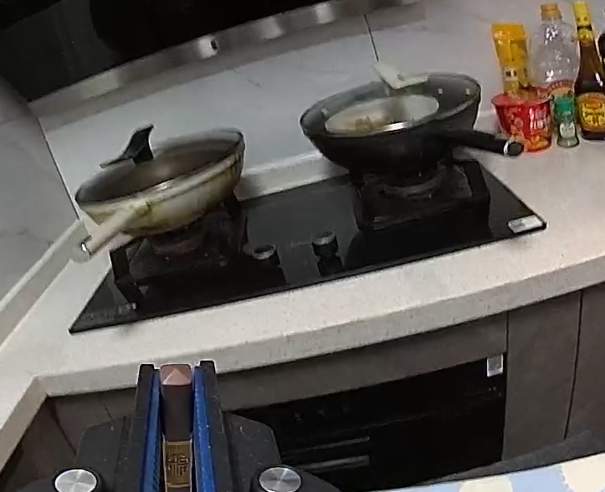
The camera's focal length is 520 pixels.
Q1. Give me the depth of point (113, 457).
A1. approx. 3.3 in

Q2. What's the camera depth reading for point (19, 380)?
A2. approx. 26.1 in

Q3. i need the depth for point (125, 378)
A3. approx. 26.2 in

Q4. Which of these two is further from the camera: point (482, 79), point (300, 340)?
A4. point (482, 79)

